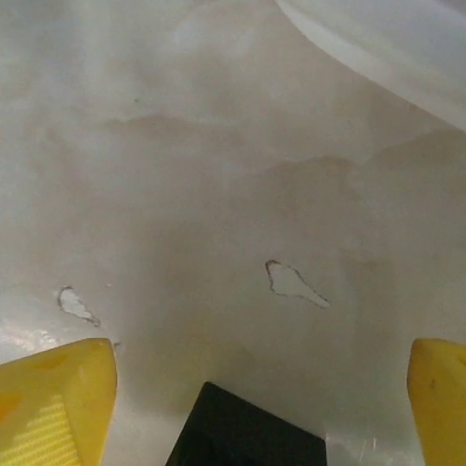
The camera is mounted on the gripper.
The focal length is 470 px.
hand move to the black lego at [250, 432] (cm)	0.3 left, 1.8 down, 0.2 back
